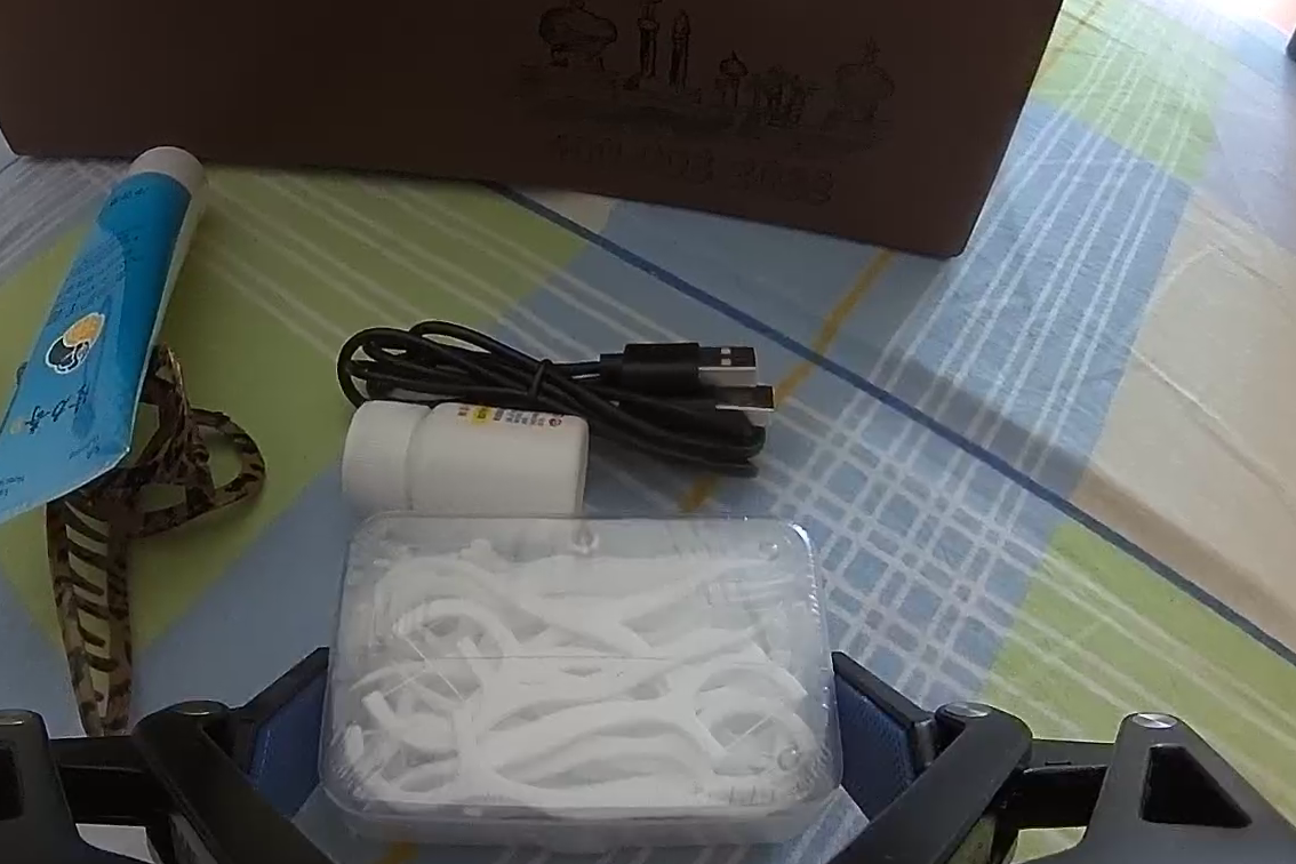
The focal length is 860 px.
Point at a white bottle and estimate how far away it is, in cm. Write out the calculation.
Location: (470, 455)
Edge pixels: (342, 458), (587, 462)
Apparent size = sqrt((587 - 342)^2 + (462 - 458)^2) = 245 px
Real size ≈ 5.0 cm
Depth = focal length * real size / apparent size = 860 * 5.0 / 245 = 17.6 cm
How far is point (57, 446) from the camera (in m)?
0.15
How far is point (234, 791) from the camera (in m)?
0.07
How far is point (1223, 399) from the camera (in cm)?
20.0
